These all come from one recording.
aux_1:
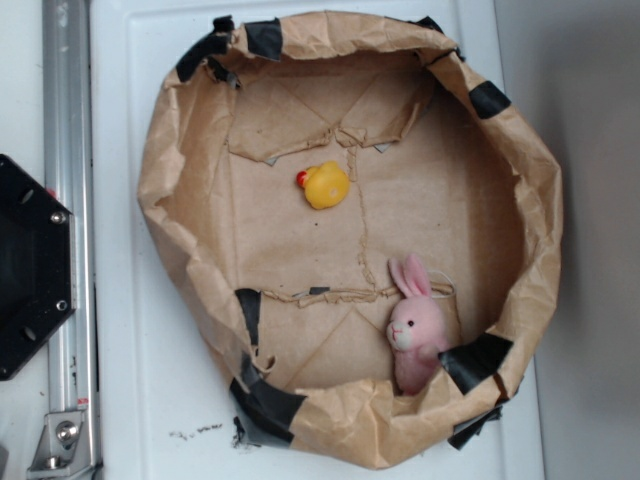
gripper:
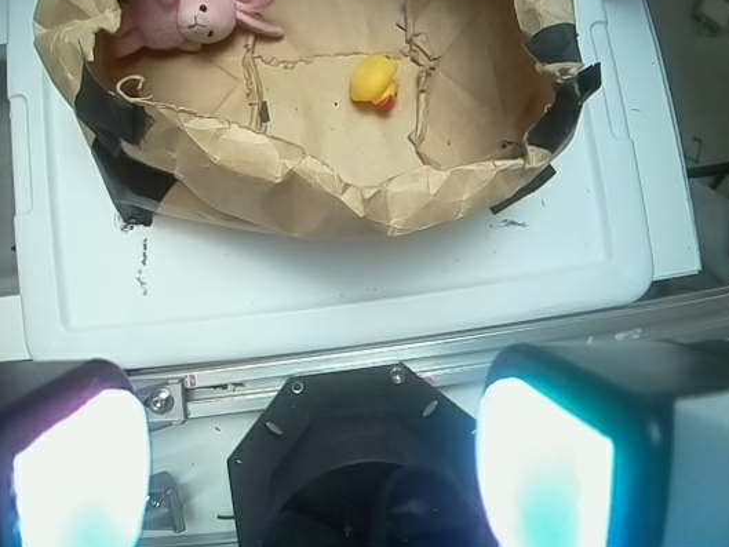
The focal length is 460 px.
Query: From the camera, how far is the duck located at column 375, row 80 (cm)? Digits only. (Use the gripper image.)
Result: 27.8
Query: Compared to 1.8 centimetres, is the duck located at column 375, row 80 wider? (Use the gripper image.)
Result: yep
